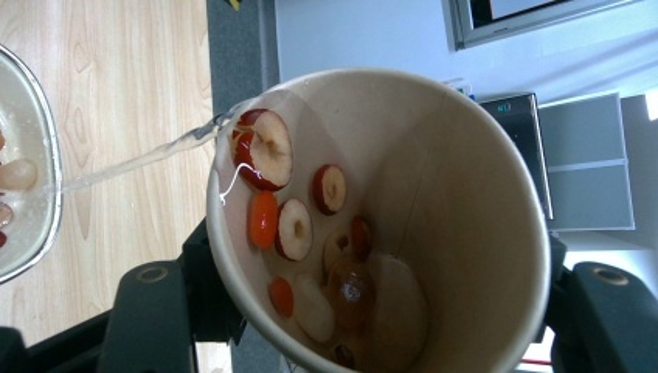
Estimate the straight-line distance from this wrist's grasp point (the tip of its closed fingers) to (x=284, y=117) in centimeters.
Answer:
3.8

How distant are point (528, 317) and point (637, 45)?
1602 mm

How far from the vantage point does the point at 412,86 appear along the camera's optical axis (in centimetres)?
9.5

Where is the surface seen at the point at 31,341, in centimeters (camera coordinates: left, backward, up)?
(25.3, -28.6, -13.2)

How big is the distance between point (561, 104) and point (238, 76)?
1.627 m

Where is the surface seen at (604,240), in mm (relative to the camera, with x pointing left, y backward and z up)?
(-1441, -1744, -281)

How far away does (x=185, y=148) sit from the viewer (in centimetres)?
44.9

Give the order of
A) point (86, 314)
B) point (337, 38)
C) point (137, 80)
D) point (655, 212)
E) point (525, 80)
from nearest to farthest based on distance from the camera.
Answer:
point (86, 314), point (137, 80), point (525, 80), point (337, 38), point (655, 212)

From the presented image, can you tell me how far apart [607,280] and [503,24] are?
1.445 meters

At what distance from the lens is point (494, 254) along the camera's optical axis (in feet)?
0.273

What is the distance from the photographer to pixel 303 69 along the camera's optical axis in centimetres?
162.5

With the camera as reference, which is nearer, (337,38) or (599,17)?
(599,17)

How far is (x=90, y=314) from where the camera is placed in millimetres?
329

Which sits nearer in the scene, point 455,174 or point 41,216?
point 455,174

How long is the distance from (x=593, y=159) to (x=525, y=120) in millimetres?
484

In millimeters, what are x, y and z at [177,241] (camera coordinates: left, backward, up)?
(192, -429, -71)

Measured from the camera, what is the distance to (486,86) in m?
1.419

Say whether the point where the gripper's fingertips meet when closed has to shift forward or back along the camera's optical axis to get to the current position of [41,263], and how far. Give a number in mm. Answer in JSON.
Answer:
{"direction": "forward", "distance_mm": 185}

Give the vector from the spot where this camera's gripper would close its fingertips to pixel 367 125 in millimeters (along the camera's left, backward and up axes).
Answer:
(-4, 3, 26)

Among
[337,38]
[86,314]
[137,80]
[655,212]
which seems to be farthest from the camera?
[655,212]

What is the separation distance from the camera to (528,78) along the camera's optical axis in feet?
4.533

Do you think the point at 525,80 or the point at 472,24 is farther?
the point at 525,80

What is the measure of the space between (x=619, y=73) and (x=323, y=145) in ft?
6.040

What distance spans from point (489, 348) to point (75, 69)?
42.7cm

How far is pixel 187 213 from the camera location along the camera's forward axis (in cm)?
44.7

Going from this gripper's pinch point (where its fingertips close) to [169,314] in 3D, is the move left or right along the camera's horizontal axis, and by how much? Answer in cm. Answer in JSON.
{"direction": "left", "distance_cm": 3.5}

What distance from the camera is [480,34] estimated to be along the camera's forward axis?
1265 mm
